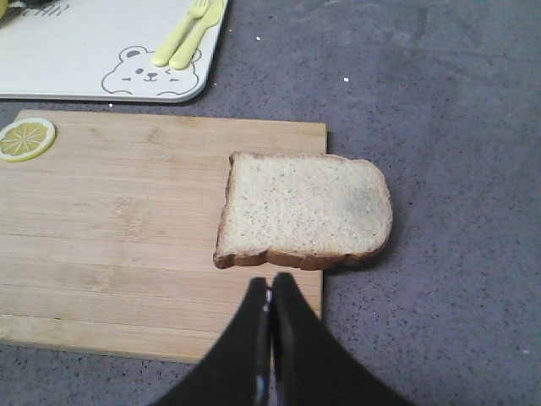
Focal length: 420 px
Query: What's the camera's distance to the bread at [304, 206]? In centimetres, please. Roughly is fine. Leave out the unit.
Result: 34
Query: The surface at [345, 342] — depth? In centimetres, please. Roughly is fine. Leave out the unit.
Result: 31
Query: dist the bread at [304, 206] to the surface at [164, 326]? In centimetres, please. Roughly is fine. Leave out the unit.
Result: 14
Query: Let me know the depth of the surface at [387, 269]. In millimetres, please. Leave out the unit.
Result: 341
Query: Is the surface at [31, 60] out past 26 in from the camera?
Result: No
